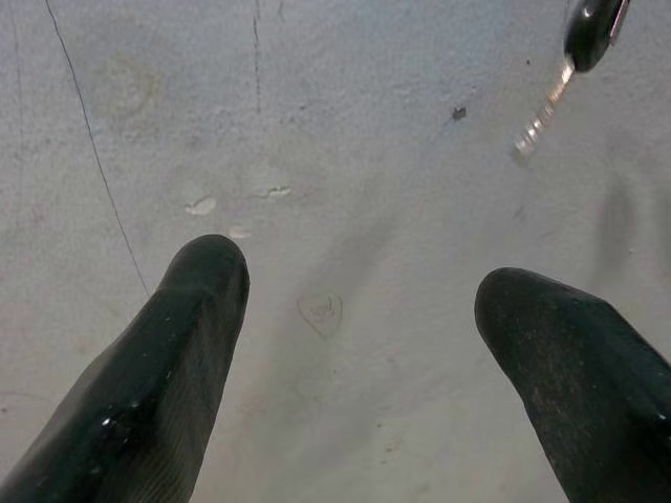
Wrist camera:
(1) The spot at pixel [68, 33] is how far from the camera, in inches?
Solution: About 7.1 inches.
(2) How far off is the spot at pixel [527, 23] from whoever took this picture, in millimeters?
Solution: The spot at pixel [527, 23] sits about 208 millimeters away.
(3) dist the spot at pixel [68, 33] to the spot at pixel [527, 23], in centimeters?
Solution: They're about 21.0 centimeters apart.
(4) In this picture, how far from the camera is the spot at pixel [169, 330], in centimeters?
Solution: The spot at pixel [169, 330] sits about 6.5 centimeters away.
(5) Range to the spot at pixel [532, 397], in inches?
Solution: Estimated at 3.2 inches.
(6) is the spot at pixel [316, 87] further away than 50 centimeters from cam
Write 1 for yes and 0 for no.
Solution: 0
